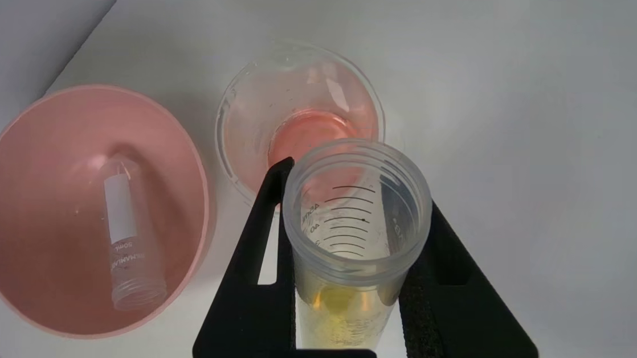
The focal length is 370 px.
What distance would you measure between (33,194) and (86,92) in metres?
0.085

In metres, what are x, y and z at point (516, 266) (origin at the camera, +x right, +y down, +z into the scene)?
(0.140, 0.062, 0.263)

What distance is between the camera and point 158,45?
298 millimetres

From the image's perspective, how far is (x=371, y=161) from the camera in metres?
0.104

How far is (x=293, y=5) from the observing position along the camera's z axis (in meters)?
0.291

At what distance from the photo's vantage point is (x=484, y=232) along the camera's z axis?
0.875 feet

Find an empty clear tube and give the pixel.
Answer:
[126,233]

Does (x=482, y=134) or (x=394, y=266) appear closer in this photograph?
(x=394, y=266)

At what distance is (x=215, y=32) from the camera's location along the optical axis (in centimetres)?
29.5

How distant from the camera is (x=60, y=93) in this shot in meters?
0.216

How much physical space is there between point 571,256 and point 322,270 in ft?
0.827

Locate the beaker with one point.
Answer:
(299,114)

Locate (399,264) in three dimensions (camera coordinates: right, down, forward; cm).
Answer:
(1.8, 1.9, 8.2)

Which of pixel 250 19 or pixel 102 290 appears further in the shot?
pixel 250 19

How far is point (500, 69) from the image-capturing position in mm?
274

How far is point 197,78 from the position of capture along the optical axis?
0.293 metres

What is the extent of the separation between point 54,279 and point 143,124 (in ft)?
0.389
